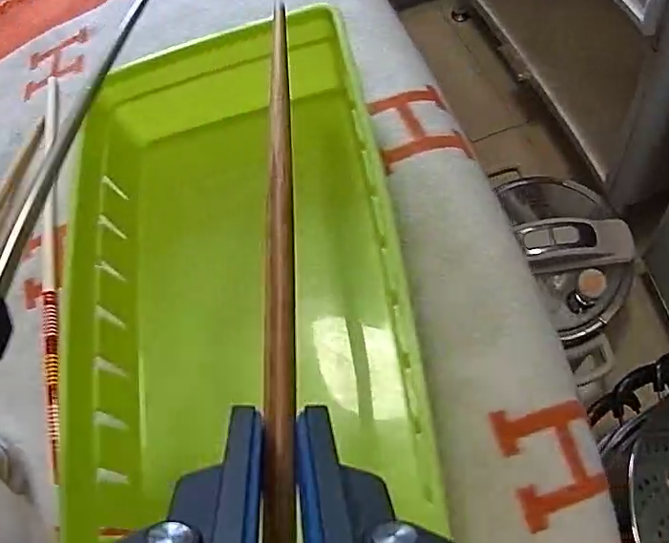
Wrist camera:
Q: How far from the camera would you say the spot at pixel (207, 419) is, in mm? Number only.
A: 209
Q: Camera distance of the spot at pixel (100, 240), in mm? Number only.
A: 218
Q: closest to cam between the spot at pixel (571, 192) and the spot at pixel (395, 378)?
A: spot at pixel (395, 378)
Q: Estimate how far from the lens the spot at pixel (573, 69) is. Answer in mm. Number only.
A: 765
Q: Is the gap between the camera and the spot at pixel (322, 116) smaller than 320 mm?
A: Yes
